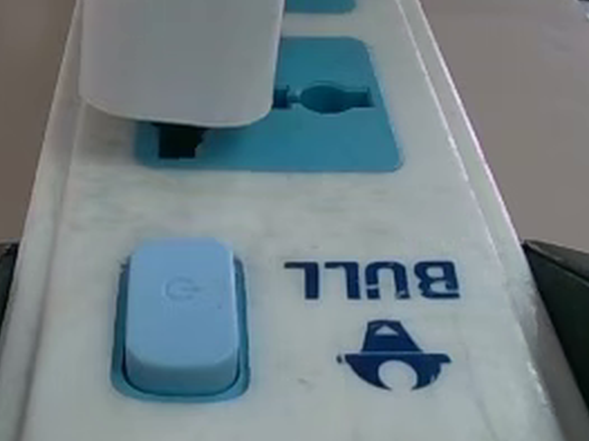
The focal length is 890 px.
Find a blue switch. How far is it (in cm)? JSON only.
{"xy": [182, 301], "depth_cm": 8.6}
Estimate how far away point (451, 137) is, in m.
0.12
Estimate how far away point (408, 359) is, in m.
0.09
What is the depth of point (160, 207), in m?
0.10
